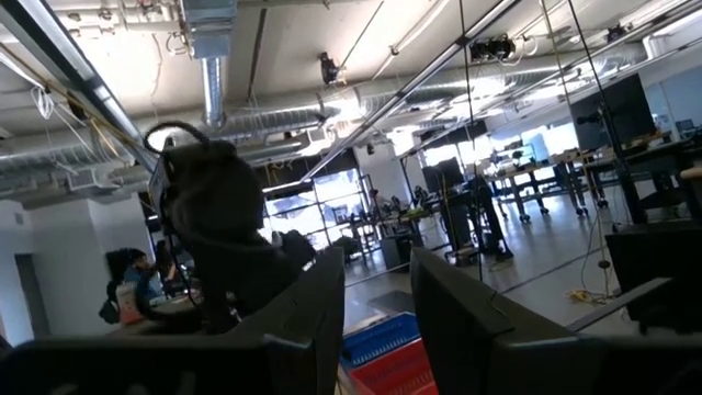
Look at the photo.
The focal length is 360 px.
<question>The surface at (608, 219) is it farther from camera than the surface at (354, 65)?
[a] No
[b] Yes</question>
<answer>a</answer>
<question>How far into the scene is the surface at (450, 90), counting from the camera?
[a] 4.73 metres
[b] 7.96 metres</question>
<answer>a</answer>
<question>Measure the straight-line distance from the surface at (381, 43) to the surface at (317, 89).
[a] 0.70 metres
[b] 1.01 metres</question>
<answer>b</answer>
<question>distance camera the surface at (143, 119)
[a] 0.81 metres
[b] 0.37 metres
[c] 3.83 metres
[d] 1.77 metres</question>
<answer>c</answer>
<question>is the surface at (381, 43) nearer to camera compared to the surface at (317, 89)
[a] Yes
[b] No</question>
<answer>a</answer>
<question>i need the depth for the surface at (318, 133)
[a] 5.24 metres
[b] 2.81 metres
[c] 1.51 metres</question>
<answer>a</answer>
